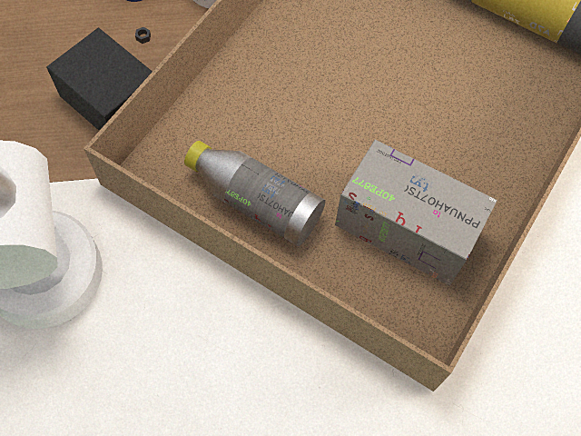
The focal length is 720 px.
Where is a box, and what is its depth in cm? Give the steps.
Position in the image: (413, 212)
Endpoints: (350, 180), (474, 243)
Apparent span = sqrt((474 - 350)**2 + (243 - 180)**2) = 139 px
True span ~ 12.9 cm
Depth = focal length * true span / apparent span = 720 * 12.9 / 139 = 66.8 cm
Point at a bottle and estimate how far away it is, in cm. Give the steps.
Position in the image: (257, 191)
Endpoints: (188, 151), (315, 225)
Apparent span = sqrt((315 - 188)**2 + (225 - 151)**2) = 147 px
True span ~ 15.0 cm
Depth = focal length * true span / apparent span = 720 * 15.0 / 147 = 73.5 cm
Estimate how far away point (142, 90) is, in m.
0.726
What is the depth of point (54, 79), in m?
0.769
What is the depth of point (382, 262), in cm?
72.6
